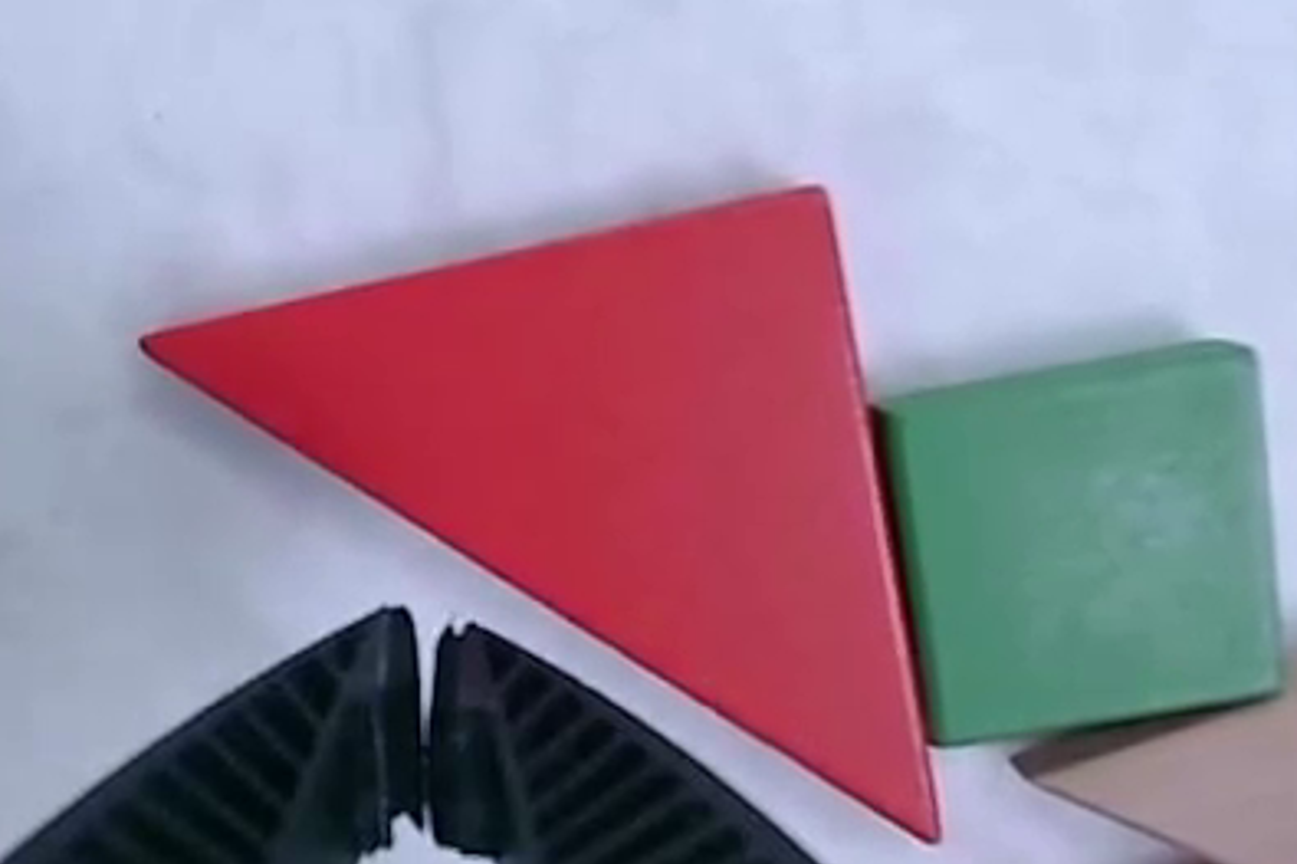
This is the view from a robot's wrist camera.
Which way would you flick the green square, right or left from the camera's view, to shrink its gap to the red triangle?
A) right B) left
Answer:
B
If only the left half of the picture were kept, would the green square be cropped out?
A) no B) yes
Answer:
B
